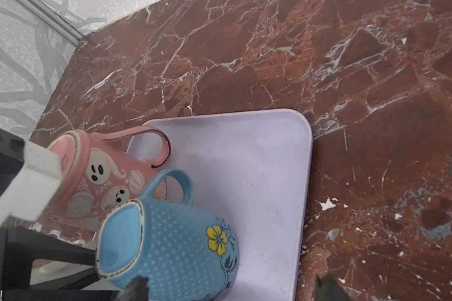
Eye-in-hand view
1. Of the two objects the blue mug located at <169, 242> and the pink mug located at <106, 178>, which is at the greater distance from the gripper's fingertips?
pink mug
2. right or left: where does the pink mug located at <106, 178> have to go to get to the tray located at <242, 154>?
right
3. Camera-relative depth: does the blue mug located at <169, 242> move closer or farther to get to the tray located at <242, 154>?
farther
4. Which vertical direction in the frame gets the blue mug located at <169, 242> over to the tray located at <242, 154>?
up
